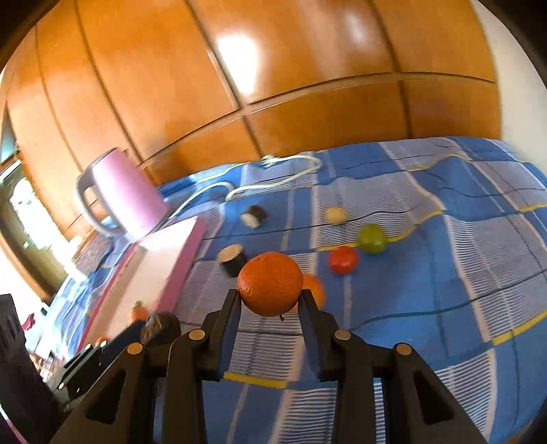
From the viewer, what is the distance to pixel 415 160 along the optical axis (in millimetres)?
304

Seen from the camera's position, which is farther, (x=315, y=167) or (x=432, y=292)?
(x=315, y=167)

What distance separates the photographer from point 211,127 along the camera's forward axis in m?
0.477

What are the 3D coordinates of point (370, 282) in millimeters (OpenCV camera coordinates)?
(97, 43, 181)

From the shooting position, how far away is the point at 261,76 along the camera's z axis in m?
0.373

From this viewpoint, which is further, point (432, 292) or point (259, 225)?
point (259, 225)

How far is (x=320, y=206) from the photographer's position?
30.4cm

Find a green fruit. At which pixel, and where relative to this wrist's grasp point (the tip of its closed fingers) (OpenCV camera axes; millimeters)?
(372, 238), offset (103, -36, 66)

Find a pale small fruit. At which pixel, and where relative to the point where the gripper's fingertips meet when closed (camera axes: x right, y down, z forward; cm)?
[336, 214], offset (8.5, -6.5, 12.7)

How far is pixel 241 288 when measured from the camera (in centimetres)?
11.2

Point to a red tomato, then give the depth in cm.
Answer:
(343, 259), 19.5 cm

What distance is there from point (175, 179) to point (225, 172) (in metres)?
0.195

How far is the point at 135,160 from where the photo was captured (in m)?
0.565

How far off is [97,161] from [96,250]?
314 millimetres

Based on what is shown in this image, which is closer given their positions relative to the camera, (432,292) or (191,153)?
(432,292)

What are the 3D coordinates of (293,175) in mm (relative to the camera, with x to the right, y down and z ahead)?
(48, -123, 397)

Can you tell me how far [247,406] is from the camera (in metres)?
0.127

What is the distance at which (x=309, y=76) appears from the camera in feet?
1.171

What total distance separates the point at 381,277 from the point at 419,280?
0.039 meters

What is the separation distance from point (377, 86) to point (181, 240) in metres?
0.536
